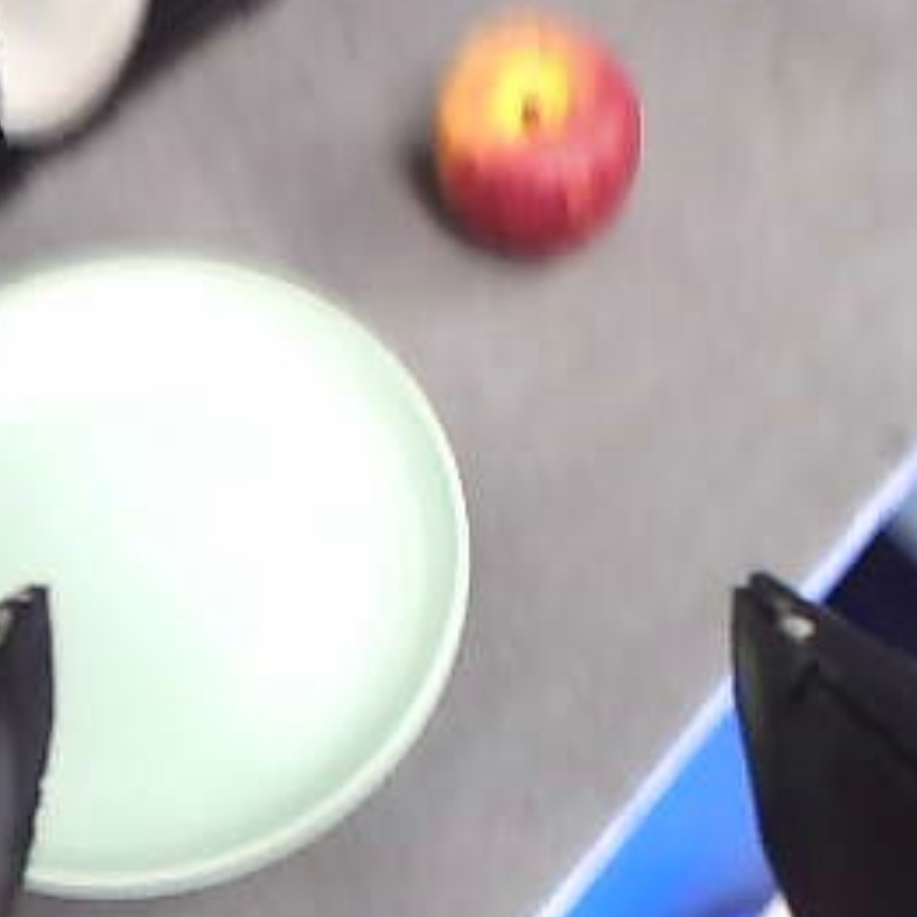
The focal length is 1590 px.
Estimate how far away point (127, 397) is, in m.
0.527
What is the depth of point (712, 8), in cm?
63.4
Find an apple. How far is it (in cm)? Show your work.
Location: (537, 134)
Edges: (537, 15), (537, 257)
Apparent size = 257 − 15 = 242 px
Actual size ≈ 8.3 cm
Distance = focal length × actual size ÷ apparent size = 1590 × 8.3 ÷ 242 = 54.5 cm
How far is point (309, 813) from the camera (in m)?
0.446
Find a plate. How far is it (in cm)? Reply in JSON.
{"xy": [131, 561], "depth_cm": 49.7}
